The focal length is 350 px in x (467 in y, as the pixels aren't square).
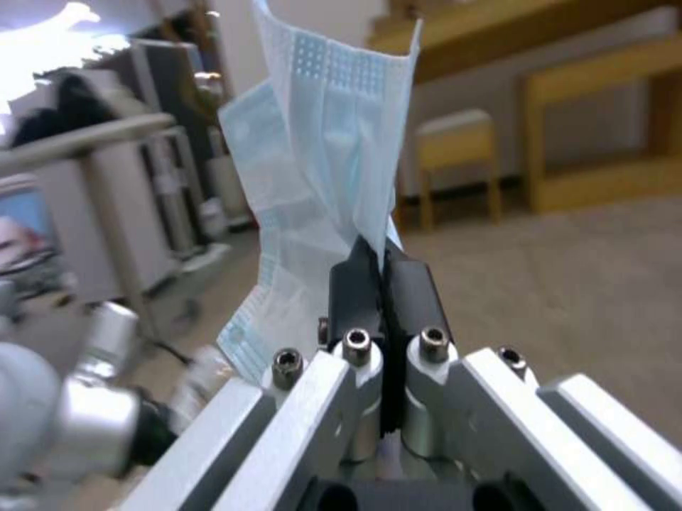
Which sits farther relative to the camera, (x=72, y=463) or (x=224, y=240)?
(x=224, y=240)

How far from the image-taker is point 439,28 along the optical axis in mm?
1659

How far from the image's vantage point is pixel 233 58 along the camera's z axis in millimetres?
2065

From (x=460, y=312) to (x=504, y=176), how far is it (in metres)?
1.174

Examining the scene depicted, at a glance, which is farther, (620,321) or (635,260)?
(635,260)

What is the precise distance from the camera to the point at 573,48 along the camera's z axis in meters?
1.831

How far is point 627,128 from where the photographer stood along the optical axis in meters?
1.869

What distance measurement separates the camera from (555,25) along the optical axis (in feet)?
5.711

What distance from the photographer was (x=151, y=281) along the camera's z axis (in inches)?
74.96

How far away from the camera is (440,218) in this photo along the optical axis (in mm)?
1925

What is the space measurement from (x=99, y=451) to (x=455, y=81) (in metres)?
2.112

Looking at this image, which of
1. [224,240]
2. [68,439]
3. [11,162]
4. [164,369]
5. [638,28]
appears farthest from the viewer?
[224,240]

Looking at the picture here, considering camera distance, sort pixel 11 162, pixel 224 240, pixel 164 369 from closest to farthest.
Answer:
1. pixel 11 162
2. pixel 164 369
3. pixel 224 240

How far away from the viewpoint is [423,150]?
172.7cm

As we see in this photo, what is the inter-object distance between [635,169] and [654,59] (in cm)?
33.5

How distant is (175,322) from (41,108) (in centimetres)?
80.0

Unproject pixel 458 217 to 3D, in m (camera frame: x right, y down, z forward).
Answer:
(0.635, -0.152, 1.870)

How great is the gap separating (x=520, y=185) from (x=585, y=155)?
1.056ft

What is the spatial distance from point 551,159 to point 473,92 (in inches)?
21.18

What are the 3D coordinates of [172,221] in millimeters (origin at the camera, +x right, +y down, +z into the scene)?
(-1041, -156, 2118)

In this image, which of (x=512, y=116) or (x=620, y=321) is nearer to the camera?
(x=620, y=321)

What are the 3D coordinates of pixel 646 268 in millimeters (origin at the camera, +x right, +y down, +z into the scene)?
(967, 33, 1089)

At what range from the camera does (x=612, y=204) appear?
1510 millimetres
